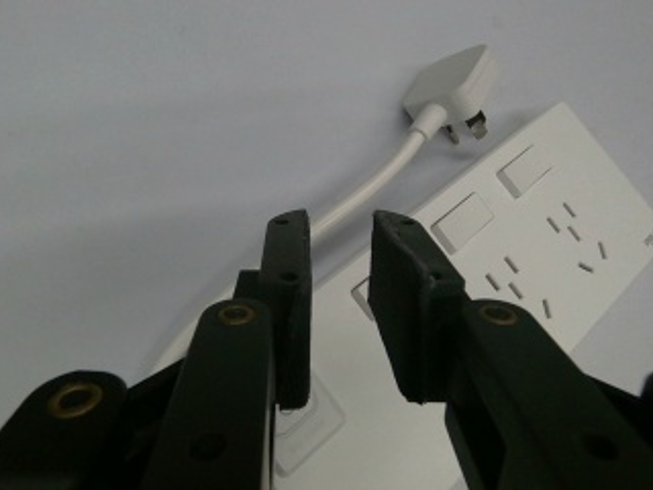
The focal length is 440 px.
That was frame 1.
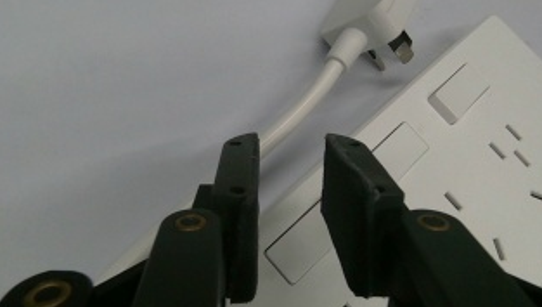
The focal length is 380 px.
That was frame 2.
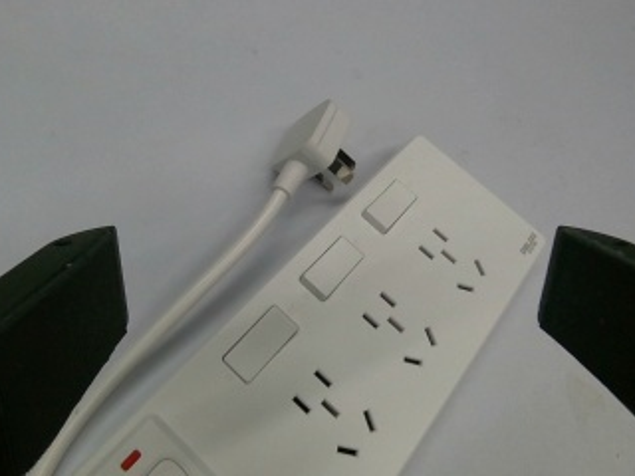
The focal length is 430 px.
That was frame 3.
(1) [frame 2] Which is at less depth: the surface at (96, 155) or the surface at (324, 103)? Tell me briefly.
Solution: The surface at (96, 155), I think.
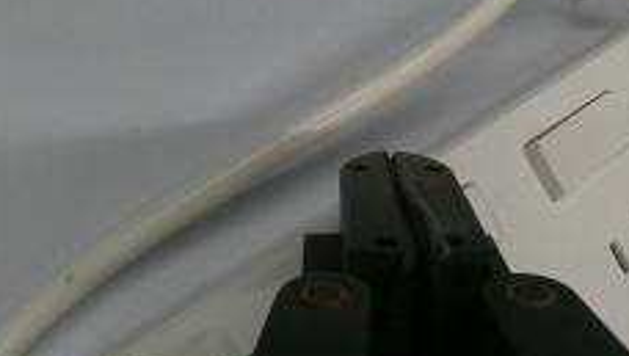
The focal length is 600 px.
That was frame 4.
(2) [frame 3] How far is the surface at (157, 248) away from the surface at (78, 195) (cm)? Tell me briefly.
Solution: It comes to 4.5 cm.
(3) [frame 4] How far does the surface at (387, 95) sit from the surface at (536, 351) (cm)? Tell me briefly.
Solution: Around 7.5 cm.
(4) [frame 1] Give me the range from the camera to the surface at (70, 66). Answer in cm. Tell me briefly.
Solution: About 17.9 cm.
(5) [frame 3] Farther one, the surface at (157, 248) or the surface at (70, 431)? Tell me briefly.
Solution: the surface at (157, 248)
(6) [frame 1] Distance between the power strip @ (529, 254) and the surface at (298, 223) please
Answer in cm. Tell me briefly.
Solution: The distance is about 12.6 cm.
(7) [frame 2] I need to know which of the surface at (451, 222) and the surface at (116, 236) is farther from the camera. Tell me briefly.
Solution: The surface at (116, 236), I'd say.
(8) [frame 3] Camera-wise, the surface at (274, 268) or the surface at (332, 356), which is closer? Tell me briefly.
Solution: The surface at (332, 356), by the look of it.
